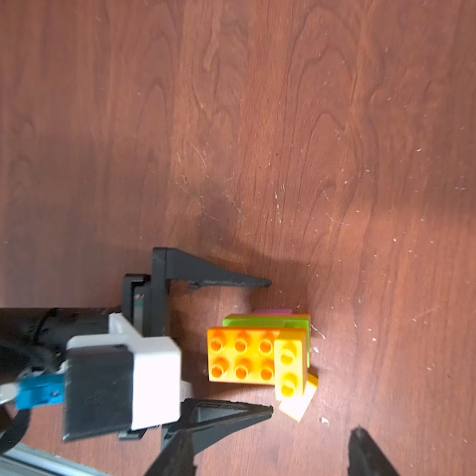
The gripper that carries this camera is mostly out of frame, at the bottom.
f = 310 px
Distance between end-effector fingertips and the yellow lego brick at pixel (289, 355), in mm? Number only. 107
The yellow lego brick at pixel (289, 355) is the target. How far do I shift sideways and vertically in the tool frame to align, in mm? 9 to the right and 47 down
